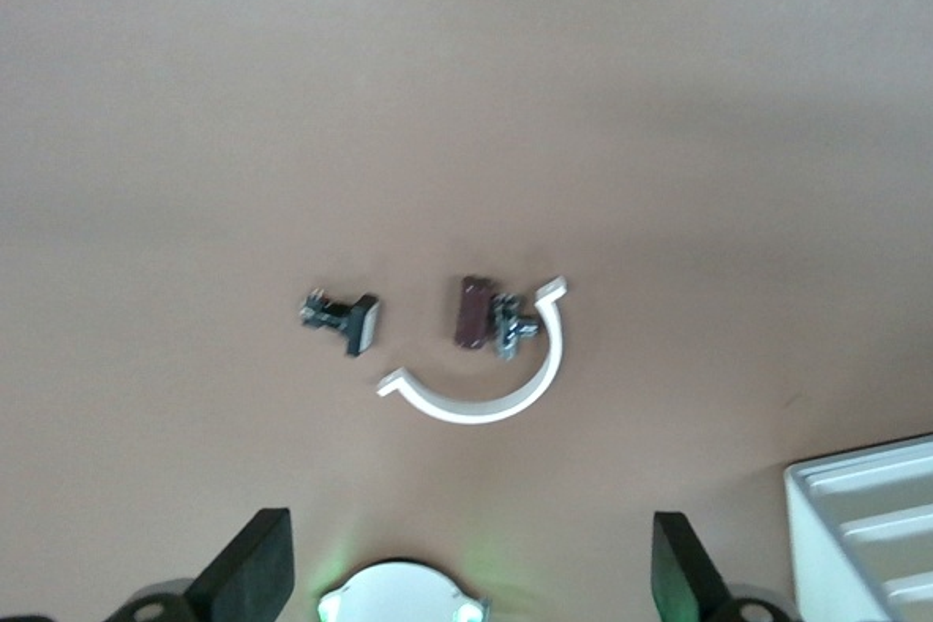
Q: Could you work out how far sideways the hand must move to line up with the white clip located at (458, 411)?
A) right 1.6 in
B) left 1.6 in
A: B
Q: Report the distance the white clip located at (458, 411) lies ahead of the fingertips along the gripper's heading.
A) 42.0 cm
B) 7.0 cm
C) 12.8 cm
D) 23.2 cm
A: A
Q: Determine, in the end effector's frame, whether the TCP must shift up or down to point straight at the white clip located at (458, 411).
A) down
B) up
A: A
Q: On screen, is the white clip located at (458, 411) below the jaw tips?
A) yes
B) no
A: B
